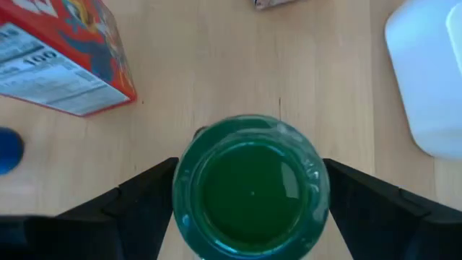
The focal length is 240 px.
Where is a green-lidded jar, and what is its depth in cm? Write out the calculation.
Position in the image: (250, 181)
Endpoints: (173, 187), (328, 187)
Apparent span = 328 − 173 = 155 px
Real span ≈ 4.4 cm
Distance from the camera = focal length × real span ÷ apparent span = 240 × 4.4 ÷ 155 = 6.8 cm
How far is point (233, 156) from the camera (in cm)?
6.6
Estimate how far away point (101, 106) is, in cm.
15.8
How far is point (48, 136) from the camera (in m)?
0.17
